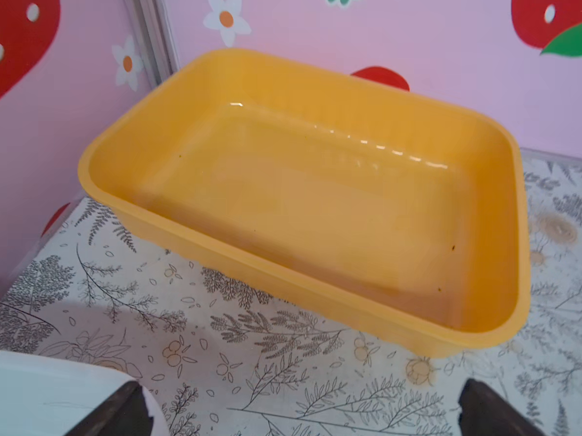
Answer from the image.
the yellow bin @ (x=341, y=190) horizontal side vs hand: Right.
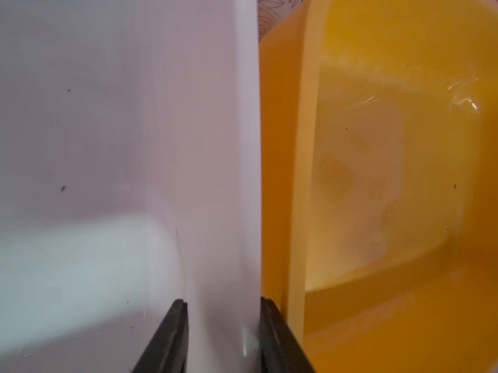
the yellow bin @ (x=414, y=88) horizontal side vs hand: Right.
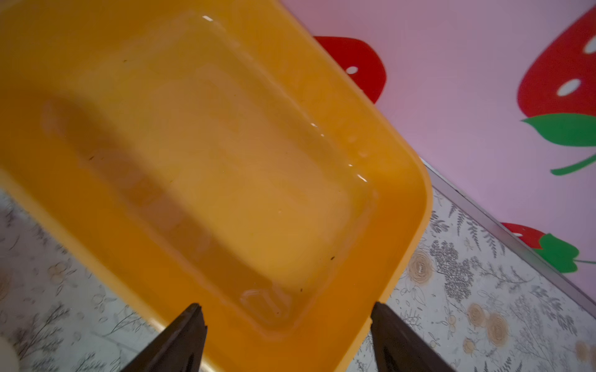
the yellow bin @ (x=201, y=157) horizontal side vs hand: Left.
